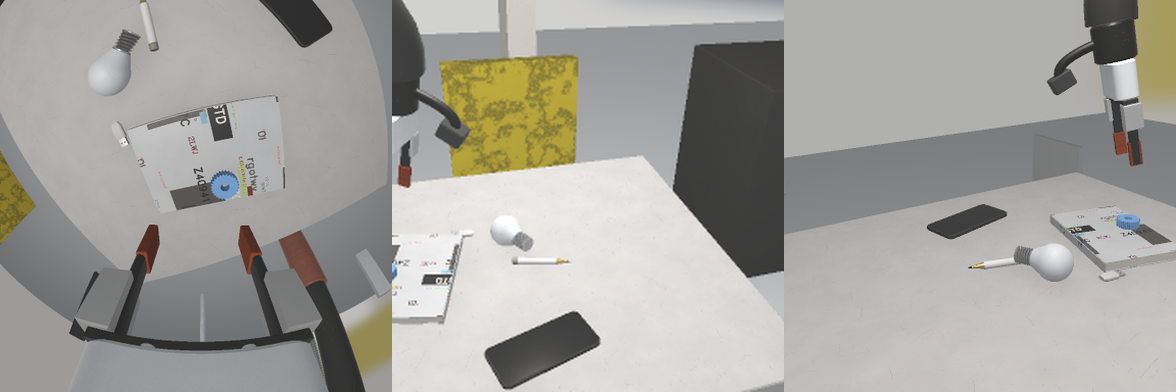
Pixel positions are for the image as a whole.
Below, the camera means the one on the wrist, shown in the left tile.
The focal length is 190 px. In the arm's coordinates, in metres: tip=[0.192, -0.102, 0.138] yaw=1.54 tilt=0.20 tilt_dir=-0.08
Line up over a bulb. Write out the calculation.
Bulb: at (113, 66)
Spot straight below the gripper: (200, 169)
Error right in the image ≈ -0.095 m
Error up in the image ≈ 0.138 m
Image right, in the arm's axes = (cos(yaw), sin(yaw)) = (cos(1.54), sin(1.54)) = (0.031, 1.000)
Image up, in the arm's axes = (-sin(yaw), cos(yaw)) = (-1.000, 0.031)
Move = error right × image right + error up × image up = -0.095 × (0.031, 1.000) + 0.138 × (-1.000, 0.031) = (-0.141, -0.091) m
Goal = tip + move = (0.192, -0.102) + (-0.141, -0.091) = (0.051, -0.193) m
Distance to move = √((-0.141)² + (-0.091)²) = 0.168 m
Already lined up (within 0.02 m)? 0.168 ≥ 0.02, so no
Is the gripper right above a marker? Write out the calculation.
Marker: at (149, 25)
Spot straight below the gripper: (200, 169)
Error right in the image ≈ -0.065 m
Error up in the image ≈ 0.194 m
Image right, in the arm's axes = (cos(yaw), sin(yaw)) = (cos(1.54), sin(1.54)) = (0.031, 1.000)
Image up, in the arm's axes = (-sin(yaw), cos(yaw)) = (-1.000, 0.031)
Move = error right × image right + error up × image up = -0.065 × (0.031, 1.000) + 0.194 × (-1.000, 0.031) = (-0.196, -0.059) m
Goal = tip + move = (0.192, -0.102) + (-0.196, -0.059) = (-0.004, -0.161) m
Distance to move = √((-0.196)² + (-0.059)²) = 0.205 m
Lined up (within 0.02 m)? 0.205 ≥ 0.02, so no
